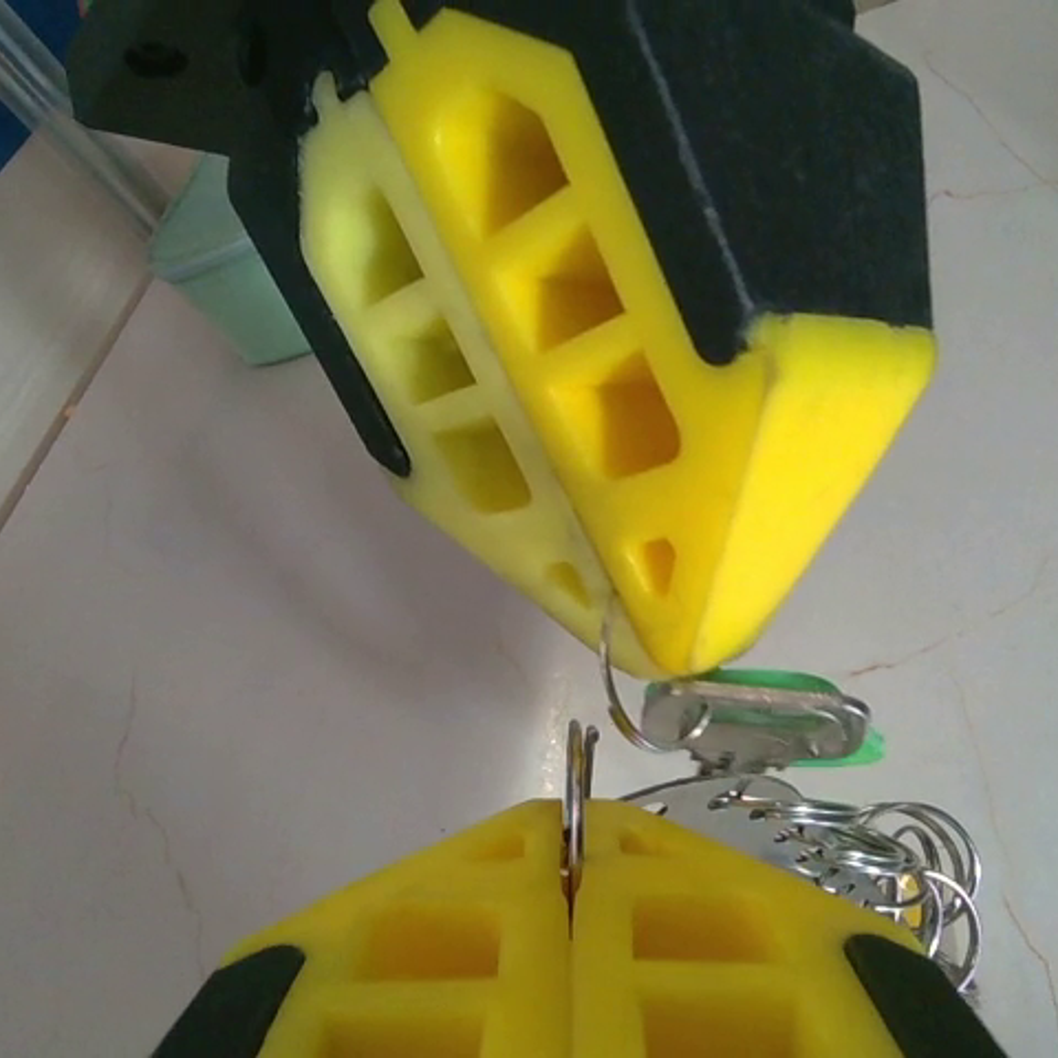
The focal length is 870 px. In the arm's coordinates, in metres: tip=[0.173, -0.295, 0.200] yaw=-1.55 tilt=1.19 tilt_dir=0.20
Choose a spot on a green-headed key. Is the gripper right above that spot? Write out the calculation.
Green-headed key: at (763, 713)
Where the gripper would land: below the picture
Gap right in the picture ≈ 0.022 m
Gap up in the picture ≈ 0.013 m
Picture right, in the arm's axes = (cos(yaw), sin(yaw)) = (cos(-1.55), sin(-1.55)) = (0.021, -1.000)
Picture up, in the arm's axes = (-sin(yaw), cos(yaw)) = (1.000, 0.021)
Move = gap right × picture right + gap up × picture up = 0.022 × (0.021, -1.000) + 0.013 × (1.000, 0.021) = (0.013, -0.022) m
Target = tip + move = (0.173, -0.295) + (0.013, -0.022) = (0.186, -0.317) m
Distance to move = √(0.013² + (-0.022)²) = 0.026 m
Lined up (within 0.02 m)? 0.026 ≥ 0.02, so no
